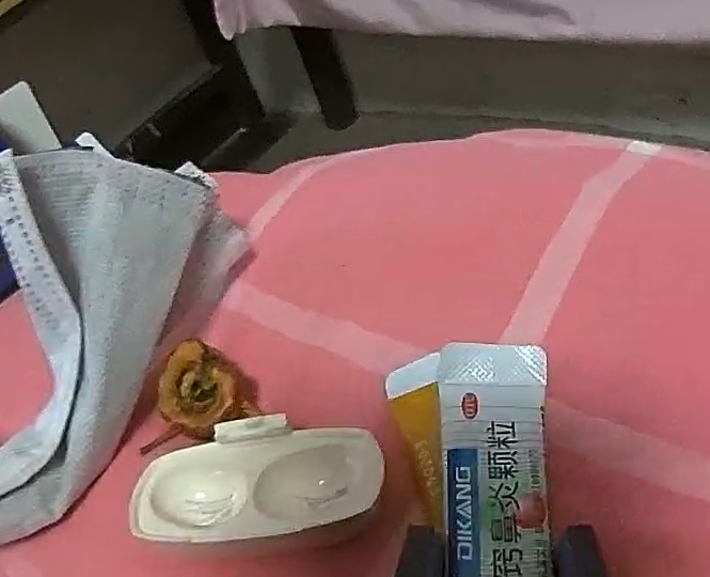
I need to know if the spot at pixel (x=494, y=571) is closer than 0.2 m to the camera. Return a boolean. True
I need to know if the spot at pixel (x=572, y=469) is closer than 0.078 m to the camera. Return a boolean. False
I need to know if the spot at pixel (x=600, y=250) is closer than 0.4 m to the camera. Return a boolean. True
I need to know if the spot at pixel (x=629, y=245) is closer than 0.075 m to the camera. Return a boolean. False
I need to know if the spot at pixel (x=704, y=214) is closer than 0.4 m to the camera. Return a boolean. True
